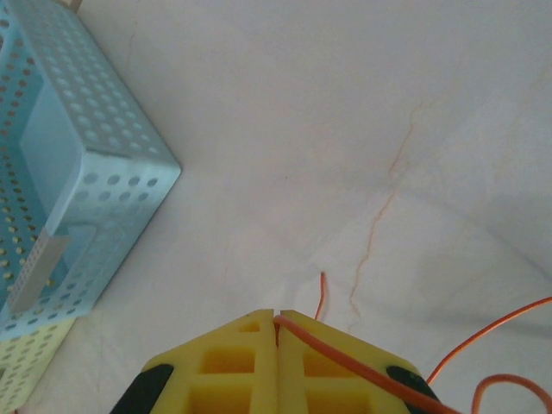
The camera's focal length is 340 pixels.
the depth at the point at (530,21)? In cm, please. Roughly is fine. Answer in JSON.
Answer:
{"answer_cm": 14}
What is the depth value of the point at (164,46)? In cm, please. Roughly is fine. Answer in JSON.
Answer:
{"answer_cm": 28}
Report the depth value at the point at (213,281). In cm, please. Roughly is fine. Answer in JSON.
Answer:
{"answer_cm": 24}
